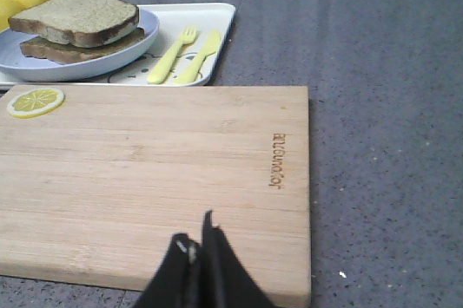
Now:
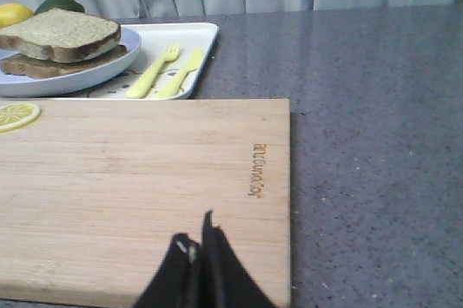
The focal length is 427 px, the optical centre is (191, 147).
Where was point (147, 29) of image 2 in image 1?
[163, 9]
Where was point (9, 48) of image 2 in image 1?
[31, 32]
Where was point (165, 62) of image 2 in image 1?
[183, 45]
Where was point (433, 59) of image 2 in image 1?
[452, 44]
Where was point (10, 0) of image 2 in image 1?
out of view
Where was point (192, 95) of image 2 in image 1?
[211, 81]
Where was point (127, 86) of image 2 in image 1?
[146, 70]
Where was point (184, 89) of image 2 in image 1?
[203, 75]
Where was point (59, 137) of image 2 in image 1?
[84, 124]
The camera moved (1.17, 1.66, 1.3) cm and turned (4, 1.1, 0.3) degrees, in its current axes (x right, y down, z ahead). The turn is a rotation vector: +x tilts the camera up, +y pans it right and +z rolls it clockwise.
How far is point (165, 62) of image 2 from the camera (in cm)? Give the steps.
In image 1: (183, 45)
Lens distortion: small
Without the rotation = (183, 45) rotated by (-4, -1.1, -0.3) degrees = (175, 76)
Disparity in y = 76 − 62 = 14 px
Pixels from centre = 76 − 147 = -71 px
Depth = (focal length × move down − pixels from centre × move ahead) ÷ disparity = (427 × 1.66 − (-71) × 1.3) ÷ 14 = (708.82 − (-92.3)) ÷ 14 = 801.12 ÷ 14 = 57.2 cm
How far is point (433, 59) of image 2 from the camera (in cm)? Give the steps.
In image 1: (452, 44)
Lens distortion: small
Without the rotation = (452, 44) rotated by (-4, -1.1, -0.3) degrees = (437, 75)
Disparity in y = 75 − 59 = 16 px
Pixels from centre = 75 − 147 = -72 px
Depth = (focal length × move down − pixels from centre × move ahead) ÷ disparity = (427 × 1.66 − (-72) × 1.3) ÷ 16 = (708.82 − (-93.6)) ÷ 16 = 802.42 ÷ 16 = 50.2 cm
